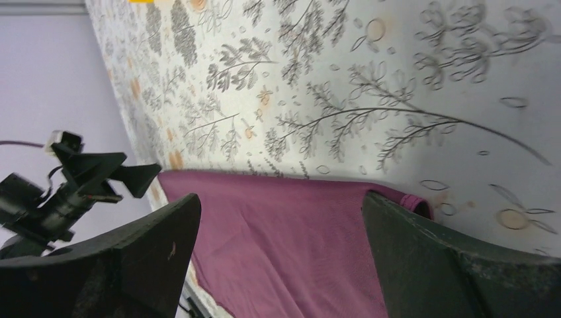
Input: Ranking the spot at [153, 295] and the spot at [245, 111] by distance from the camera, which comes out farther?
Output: The spot at [245, 111]
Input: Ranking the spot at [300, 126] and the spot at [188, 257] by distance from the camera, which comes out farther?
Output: The spot at [300, 126]
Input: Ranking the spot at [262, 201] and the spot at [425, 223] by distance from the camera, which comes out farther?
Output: The spot at [262, 201]
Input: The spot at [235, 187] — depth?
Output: 275 millimetres
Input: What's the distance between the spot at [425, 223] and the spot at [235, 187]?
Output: 202 millimetres
